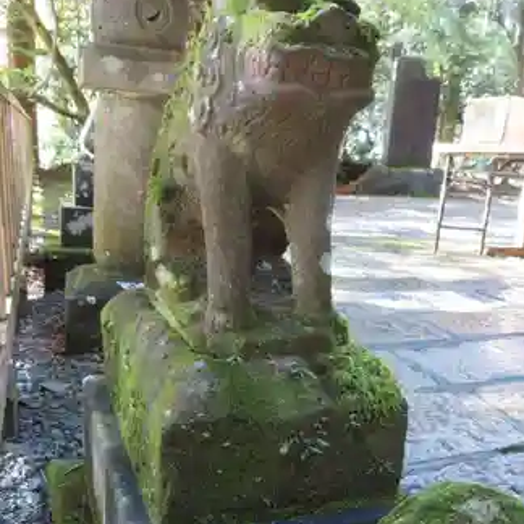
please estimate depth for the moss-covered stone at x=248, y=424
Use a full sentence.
The moss-covered stone at x=248, y=424 sits 7.5 ft from the camera.

